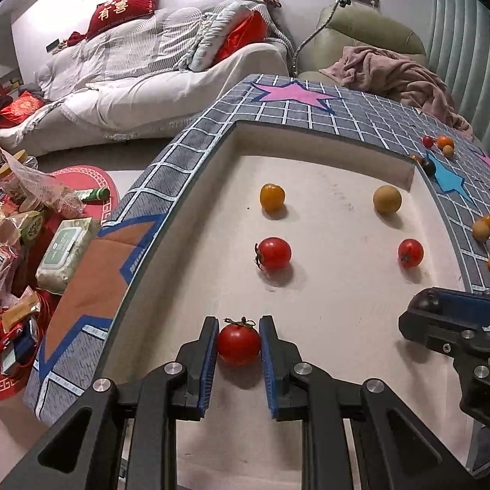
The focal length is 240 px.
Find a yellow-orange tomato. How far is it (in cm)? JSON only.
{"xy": [272, 194], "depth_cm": 17.1}
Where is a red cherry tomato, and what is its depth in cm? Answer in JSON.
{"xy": [237, 340], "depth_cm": 10.5}
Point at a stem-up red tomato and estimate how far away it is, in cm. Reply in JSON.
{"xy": [410, 252], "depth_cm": 13.7}
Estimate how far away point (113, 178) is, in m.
1.12
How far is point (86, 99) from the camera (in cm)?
93.4
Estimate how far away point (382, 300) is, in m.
0.14
